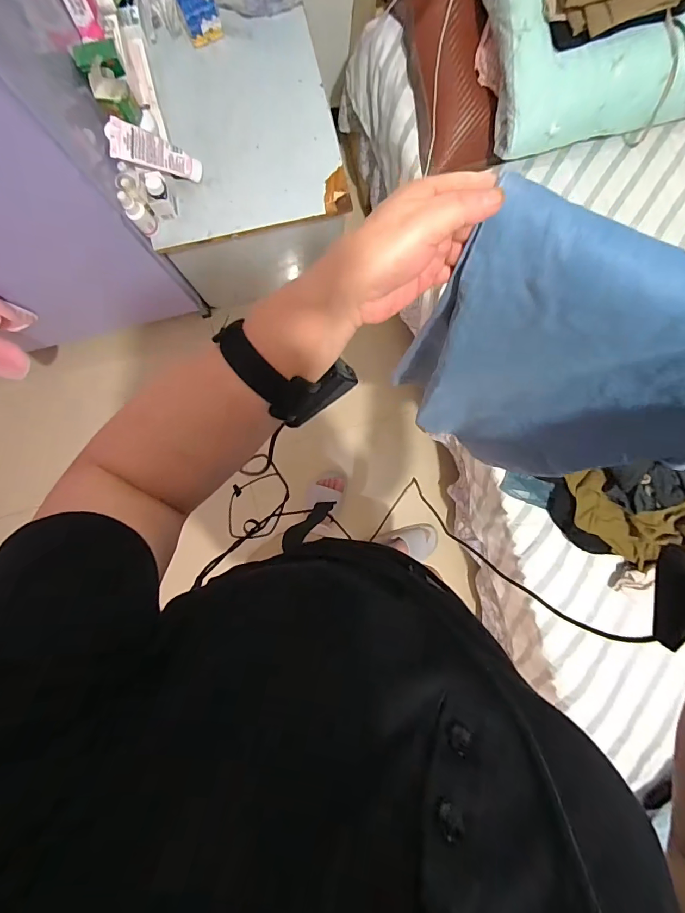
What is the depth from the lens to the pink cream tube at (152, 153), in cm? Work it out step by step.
Edges: (104, 133), (202, 174)
Real span across the line of sight ≈ 19.1 cm
Span in the image = √((202 - 104)² + (174 - 133)²) = 106 px
Focal length ≈ 420 px
Distance from the camera = focal length × real span / span in the image = 420 × 19.1 / 106 = 75.7 cm
